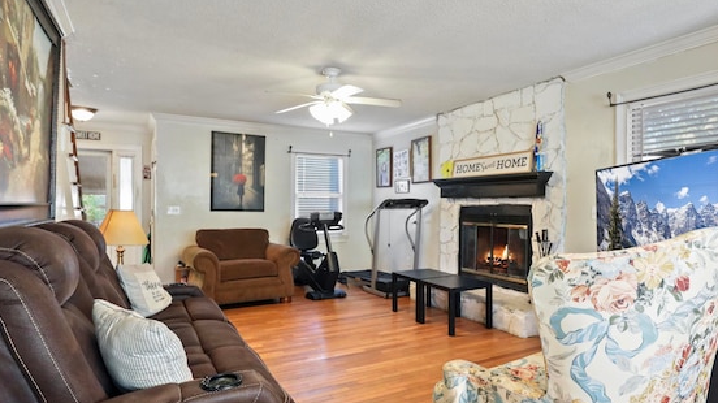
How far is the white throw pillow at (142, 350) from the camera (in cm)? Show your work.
Opposite edges: (94, 301), (192, 379)
Real span ≈ 39.3 cm
Span in the image = sqrt((192 - 94)^2 + (379 - 301)^2) = 125 px
Focal length ≈ 440 px
Depth = focal length * real span / span in the image = 440 * 39.3 / 125 = 138.3 cm
